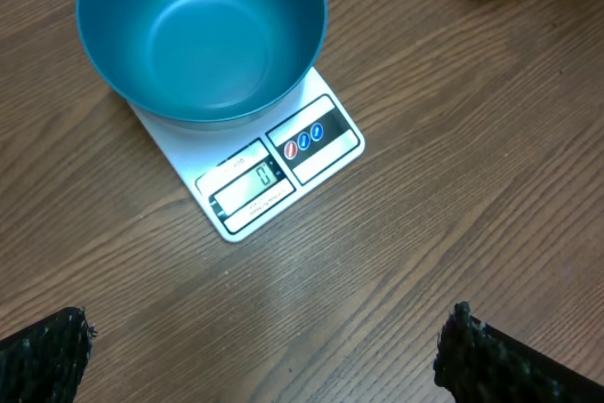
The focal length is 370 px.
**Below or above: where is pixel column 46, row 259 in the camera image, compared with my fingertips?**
above

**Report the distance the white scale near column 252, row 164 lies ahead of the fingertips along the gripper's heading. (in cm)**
22.4

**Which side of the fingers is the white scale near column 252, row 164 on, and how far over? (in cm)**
left by 1.5

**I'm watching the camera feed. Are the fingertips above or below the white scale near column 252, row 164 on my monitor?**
below

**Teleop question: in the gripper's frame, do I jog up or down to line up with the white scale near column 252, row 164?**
down

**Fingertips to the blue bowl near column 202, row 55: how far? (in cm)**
26.8

